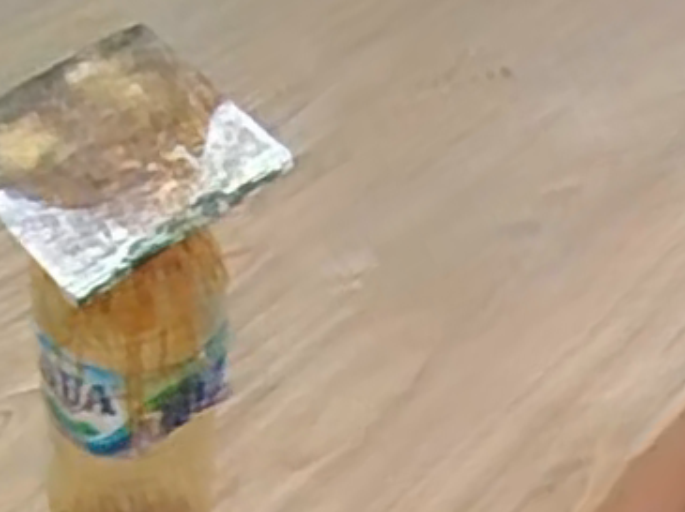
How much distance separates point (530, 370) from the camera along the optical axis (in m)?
0.876

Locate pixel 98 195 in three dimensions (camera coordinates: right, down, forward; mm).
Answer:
(-91, -23, 473)

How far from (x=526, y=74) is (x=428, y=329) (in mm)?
360

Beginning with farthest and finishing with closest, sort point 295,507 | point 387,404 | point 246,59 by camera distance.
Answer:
point 246,59 → point 387,404 → point 295,507

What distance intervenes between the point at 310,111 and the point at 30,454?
16.57 inches

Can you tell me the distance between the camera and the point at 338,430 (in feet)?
2.678

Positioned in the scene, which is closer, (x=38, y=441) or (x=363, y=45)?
(x=38, y=441)

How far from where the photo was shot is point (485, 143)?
3.510 feet

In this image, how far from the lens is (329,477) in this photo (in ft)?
2.562

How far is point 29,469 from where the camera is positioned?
755mm

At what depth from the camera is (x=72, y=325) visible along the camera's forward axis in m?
0.509

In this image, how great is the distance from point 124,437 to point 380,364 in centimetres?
34.7

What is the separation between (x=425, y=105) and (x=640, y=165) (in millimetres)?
183

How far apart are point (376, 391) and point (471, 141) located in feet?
0.972

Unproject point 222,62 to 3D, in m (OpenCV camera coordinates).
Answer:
(-0.105, -0.169, 1.121)

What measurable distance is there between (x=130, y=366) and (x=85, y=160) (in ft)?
0.292

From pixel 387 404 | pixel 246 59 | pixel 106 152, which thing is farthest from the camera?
pixel 246 59

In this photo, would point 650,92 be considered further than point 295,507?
Yes

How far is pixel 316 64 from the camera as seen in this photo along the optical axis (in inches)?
43.53

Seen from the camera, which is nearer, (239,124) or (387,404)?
(239,124)

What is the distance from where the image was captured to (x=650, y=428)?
2.769 feet

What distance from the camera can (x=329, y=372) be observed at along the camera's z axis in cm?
85.7

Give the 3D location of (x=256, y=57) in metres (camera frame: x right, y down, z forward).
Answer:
(-0.075, -0.172, 1.111)
